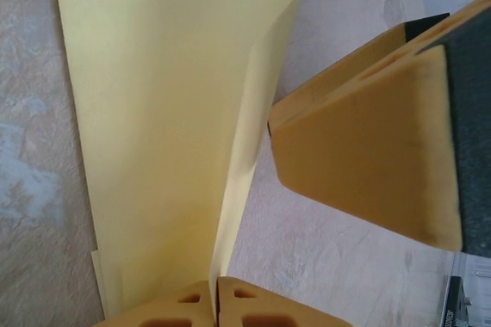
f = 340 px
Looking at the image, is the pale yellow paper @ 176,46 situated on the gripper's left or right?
Left.

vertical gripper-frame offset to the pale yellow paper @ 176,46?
Up by 6.0 cm.

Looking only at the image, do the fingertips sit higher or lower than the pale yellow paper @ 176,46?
Lower.

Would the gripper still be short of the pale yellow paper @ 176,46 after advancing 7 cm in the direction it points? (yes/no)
No.

